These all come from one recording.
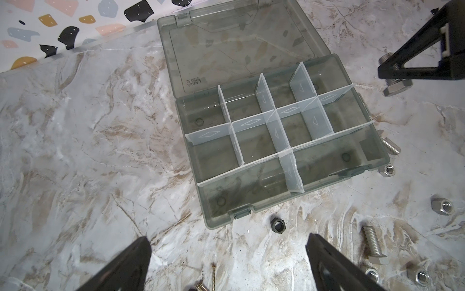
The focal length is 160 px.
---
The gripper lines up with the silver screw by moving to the right.
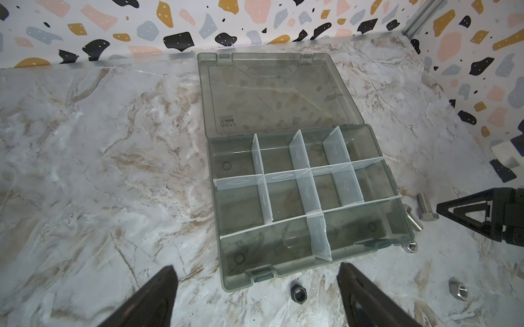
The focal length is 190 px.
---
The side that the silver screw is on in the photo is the right.
